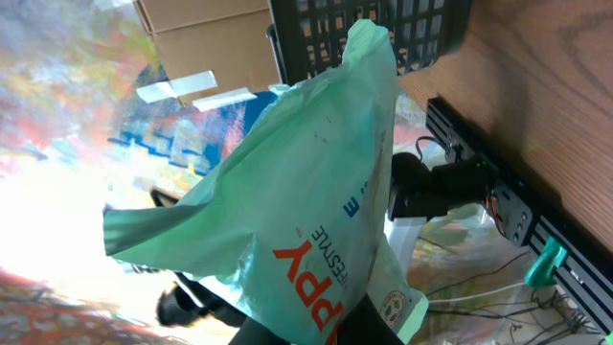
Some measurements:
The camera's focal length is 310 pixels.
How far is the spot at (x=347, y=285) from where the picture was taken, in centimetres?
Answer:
6.9 cm
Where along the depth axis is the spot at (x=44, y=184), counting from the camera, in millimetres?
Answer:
1052 mm
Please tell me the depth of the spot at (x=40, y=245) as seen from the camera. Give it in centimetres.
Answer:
122.0 cm
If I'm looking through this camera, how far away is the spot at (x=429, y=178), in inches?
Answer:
16.0 in
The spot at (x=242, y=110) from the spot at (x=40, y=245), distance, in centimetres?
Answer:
101.8 cm
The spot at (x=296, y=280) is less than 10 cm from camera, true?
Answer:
yes
